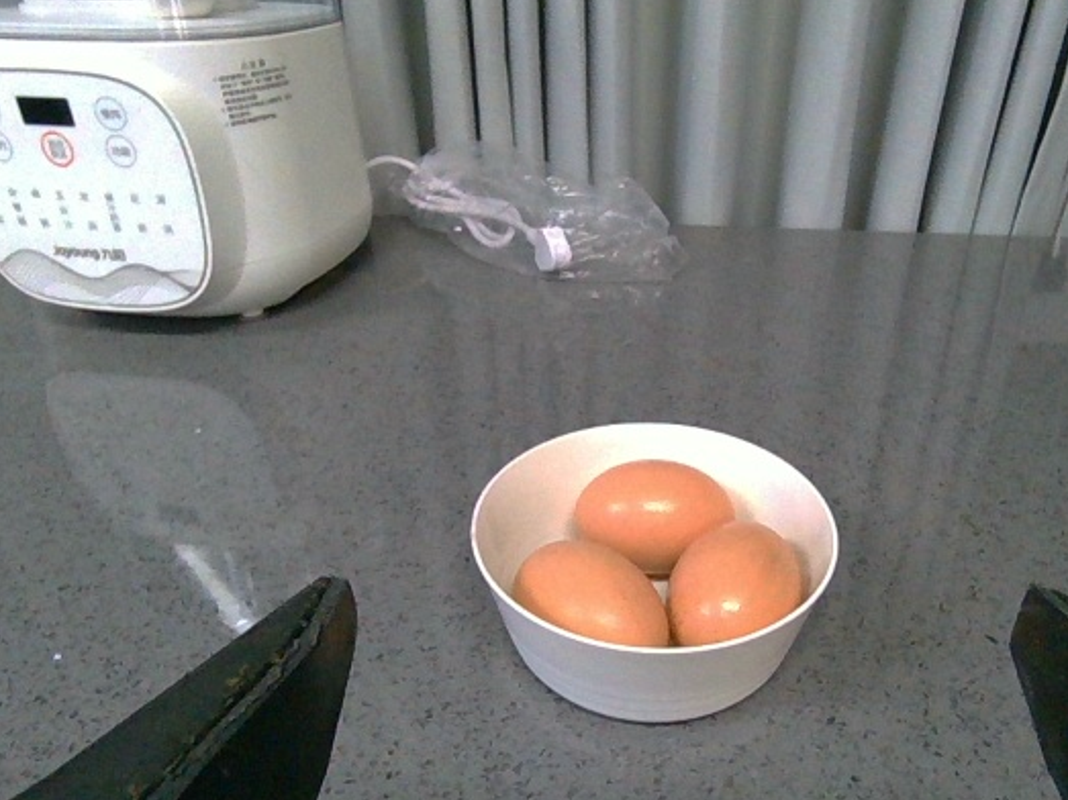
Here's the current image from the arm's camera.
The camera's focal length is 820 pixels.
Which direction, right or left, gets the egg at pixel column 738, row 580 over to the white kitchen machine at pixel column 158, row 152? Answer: left
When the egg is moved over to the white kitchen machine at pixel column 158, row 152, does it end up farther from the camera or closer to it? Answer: farther
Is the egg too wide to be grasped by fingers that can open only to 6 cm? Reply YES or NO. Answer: NO
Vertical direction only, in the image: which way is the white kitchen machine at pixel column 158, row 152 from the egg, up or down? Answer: up
